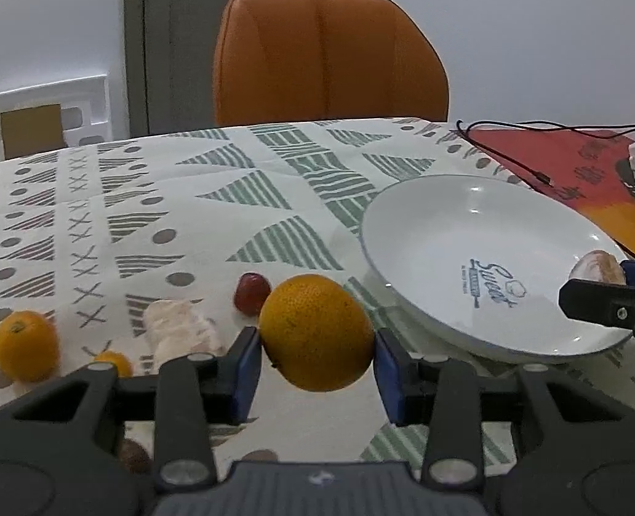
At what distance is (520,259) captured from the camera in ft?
1.091

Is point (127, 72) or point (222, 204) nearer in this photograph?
point (222, 204)

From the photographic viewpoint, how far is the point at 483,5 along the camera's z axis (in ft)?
3.386

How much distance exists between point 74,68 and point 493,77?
137.9 centimetres

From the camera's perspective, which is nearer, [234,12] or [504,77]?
[234,12]

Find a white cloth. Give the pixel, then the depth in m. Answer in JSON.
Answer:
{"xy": [91, 213], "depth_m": 0.337}

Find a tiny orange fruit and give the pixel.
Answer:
[115, 359]

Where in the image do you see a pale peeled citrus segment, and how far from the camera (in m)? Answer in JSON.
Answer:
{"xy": [181, 330], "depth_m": 0.239}

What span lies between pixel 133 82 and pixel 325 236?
145.7 cm

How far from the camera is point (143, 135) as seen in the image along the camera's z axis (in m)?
1.602

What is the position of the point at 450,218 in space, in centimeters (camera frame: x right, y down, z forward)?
(10.7, -3.1, 35.6)

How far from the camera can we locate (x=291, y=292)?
144 millimetres

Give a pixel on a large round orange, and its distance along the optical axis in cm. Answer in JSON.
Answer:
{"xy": [316, 333], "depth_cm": 13.6}

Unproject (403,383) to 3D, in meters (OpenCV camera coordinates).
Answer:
(0.020, 0.030, 0.104)

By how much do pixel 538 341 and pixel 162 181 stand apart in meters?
0.331

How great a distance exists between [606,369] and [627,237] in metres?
0.221

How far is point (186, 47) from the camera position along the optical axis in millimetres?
1485

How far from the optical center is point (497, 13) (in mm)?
999

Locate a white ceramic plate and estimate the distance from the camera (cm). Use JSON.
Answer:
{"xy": [448, 244], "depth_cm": 34.3}

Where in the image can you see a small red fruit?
(253, 293)

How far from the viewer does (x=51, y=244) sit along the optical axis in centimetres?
30.6

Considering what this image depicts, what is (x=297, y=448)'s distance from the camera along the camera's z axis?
0.664 ft

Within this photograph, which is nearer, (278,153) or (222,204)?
(222,204)
